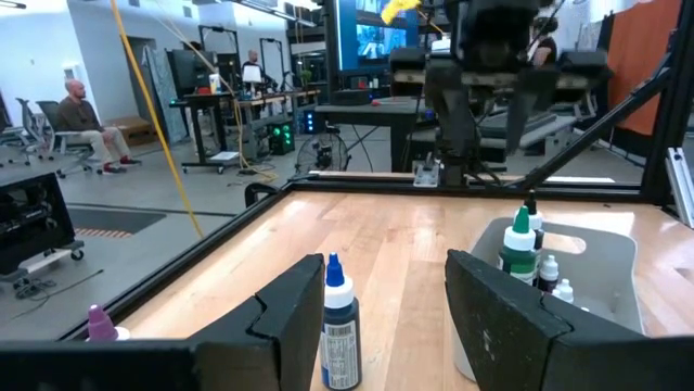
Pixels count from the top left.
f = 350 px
**Question:** Suppose the camera faces due south. Is the blue-capped bottle at <341, 337> on the west or east side of the purple cap at <102, 330>?
**Answer:** west

**Question:** A person stands opposite the camera, facing it. Is 'reach right from the blue-capped bottle at <341, 337>' the right advice for getting the purple cap at <102, 330>?
**Answer:** yes

